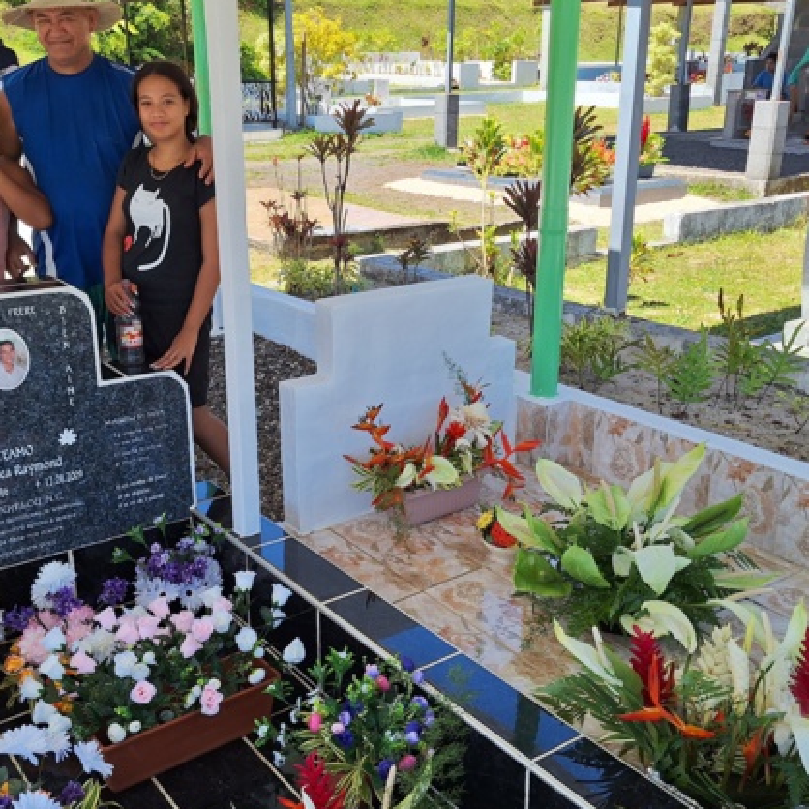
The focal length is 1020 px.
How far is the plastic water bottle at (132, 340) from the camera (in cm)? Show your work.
Opposite edges: (134, 297), (139, 373)
Actual size ~ 30.0 cm
Size in pixels = sqrt((139 - 134)**2 + (373 - 297)**2) = 76 px
Depth = focal length * actual size / size in pixels = 1020 * 30.0 / 76 = 402.6 cm
